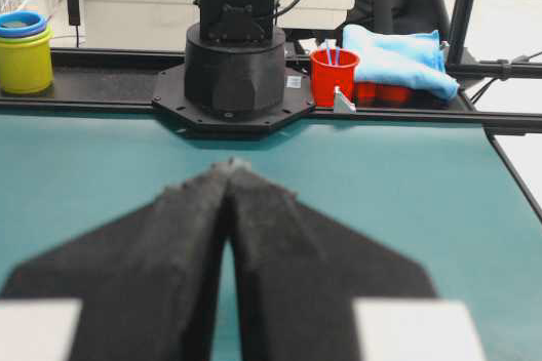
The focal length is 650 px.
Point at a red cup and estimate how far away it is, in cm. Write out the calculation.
Pixel: (327, 75)
Endpoints: (311, 78), (353, 76)
Apparent size = √((353 − 311)² + (78 − 76)²) = 42 px
Actual size ≈ 5.3 cm
Distance = focal length × actual size ÷ apparent size = 650 × 5.3 ÷ 42 = 82.0 cm
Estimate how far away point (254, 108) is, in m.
0.747
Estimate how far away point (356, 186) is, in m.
0.689
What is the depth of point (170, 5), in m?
1.196
